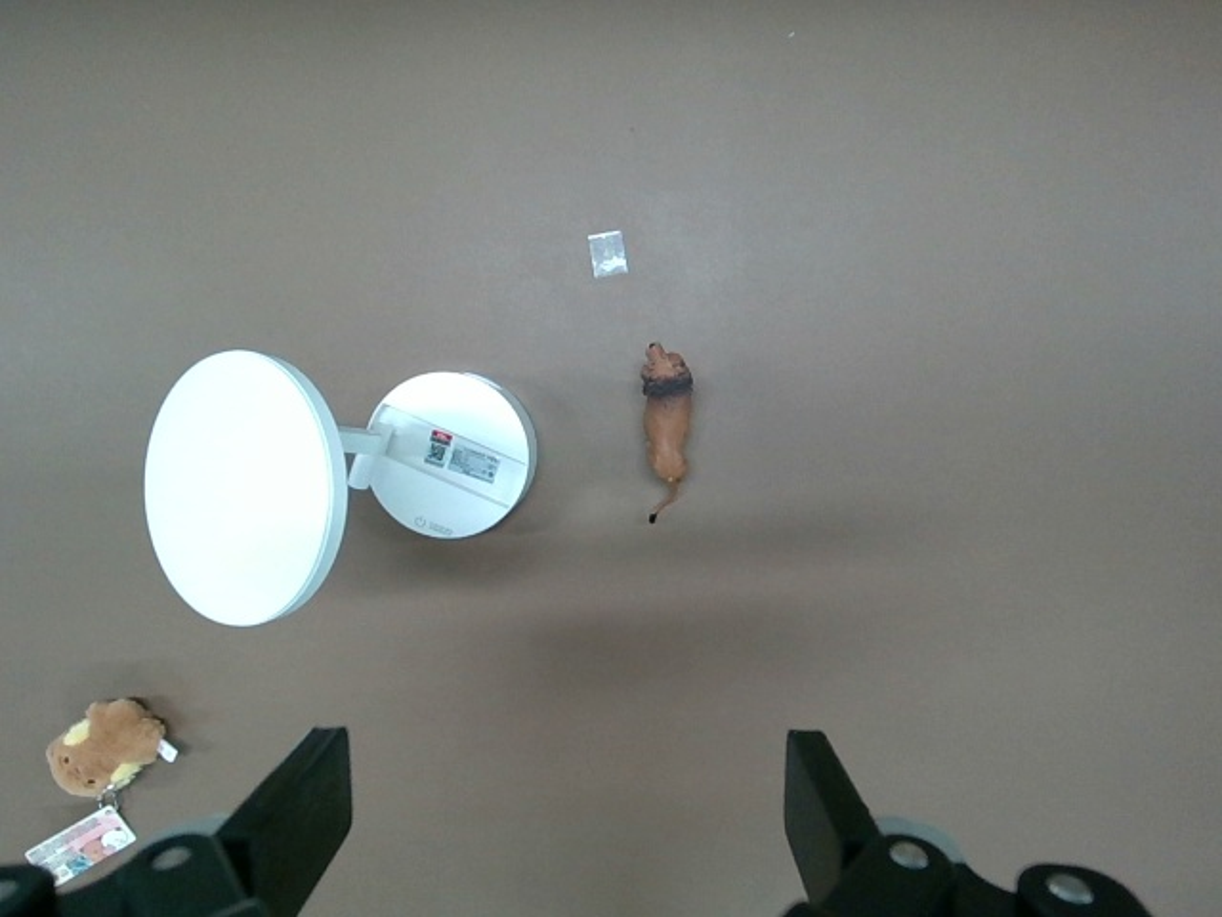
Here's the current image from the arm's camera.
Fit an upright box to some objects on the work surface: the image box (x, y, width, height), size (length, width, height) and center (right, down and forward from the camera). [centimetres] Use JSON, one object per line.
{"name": "white round lamp", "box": [145, 350, 392, 277], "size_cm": [13.9, 11.3, 25.5], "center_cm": [-13.3, 0.5, 42.4]}
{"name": "brown animal figurine", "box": [642, 342, 51, 181], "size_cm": [11.5, 3.0, 6.8], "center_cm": [3.9, -1.8, 50.6]}

